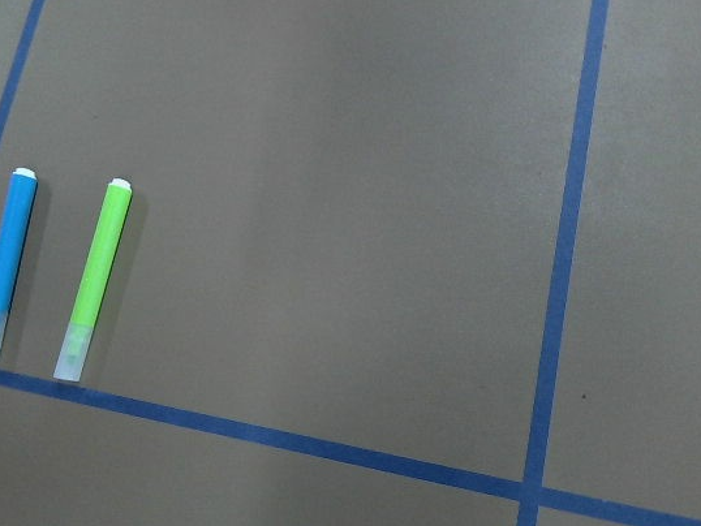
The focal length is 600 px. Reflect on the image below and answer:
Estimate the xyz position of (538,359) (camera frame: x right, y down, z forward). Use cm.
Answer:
(10.7, 5.5, 34.2)

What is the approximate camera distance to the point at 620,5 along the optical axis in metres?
0.380

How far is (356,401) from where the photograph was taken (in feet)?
1.159

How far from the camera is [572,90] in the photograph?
1.223ft

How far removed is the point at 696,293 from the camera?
1.102 feet

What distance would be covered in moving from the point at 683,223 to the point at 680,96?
79 millimetres

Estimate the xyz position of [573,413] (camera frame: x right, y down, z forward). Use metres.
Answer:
(0.124, 0.084, 0.333)

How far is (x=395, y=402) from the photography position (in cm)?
34.9

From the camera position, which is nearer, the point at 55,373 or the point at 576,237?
the point at 576,237

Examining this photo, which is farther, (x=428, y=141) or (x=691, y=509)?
(x=428, y=141)

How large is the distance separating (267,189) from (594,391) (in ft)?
0.759

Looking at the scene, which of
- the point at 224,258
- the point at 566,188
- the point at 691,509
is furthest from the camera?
the point at 224,258

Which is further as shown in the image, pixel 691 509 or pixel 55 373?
pixel 55 373

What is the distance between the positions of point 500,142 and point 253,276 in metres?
0.176

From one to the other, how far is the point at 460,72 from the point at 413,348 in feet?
0.589

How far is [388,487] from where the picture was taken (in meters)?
0.340

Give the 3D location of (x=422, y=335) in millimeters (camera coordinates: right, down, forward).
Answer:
(43, 43, 355)

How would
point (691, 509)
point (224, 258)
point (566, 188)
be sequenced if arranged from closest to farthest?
point (691, 509) < point (566, 188) < point (224, 258)

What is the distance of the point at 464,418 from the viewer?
0.341 meters

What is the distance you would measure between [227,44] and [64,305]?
0.209 metres

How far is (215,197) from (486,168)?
175mm

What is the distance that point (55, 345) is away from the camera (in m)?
0.392

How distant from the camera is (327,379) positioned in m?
0.359
